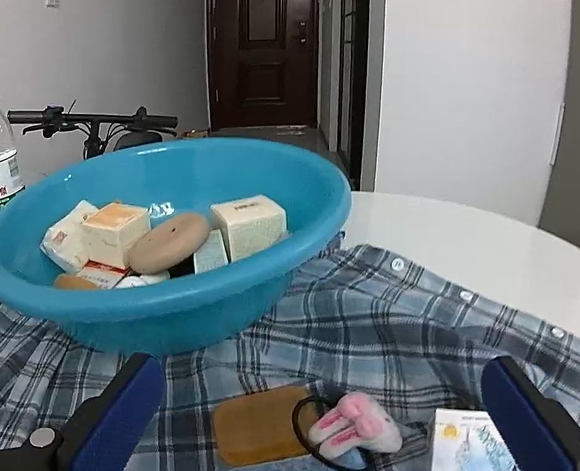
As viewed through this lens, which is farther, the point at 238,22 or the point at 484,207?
the point at 238,22

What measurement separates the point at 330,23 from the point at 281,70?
95.6 centimetres

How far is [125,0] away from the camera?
1.629 meters

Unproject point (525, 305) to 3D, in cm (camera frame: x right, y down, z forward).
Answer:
(23.3, 6.9, 31.8)

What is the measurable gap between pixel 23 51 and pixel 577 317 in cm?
149.4

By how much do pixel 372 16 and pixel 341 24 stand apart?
152.6cm

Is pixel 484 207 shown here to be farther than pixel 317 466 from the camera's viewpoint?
Yes

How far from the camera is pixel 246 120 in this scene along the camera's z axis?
4.155 metres

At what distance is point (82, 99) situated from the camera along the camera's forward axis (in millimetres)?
1365

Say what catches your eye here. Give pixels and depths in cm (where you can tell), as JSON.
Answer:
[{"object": "round tan compact", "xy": [168, 240], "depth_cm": 30.8}, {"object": "blue basin", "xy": [321, 180], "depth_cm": 34.7}, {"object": "pink bunny hair tie", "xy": [355, 427]}]

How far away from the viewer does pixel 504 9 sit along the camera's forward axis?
4.012 feet

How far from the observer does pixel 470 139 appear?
153.2cm

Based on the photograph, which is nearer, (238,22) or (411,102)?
(411,102)

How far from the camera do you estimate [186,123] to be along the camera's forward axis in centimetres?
316.3

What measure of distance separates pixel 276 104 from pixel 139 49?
2279 millimetres

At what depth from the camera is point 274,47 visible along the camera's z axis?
12.302 feet

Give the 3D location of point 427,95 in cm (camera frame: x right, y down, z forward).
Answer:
(57.3, -59.9, 144.5)

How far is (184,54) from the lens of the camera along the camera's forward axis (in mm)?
2911
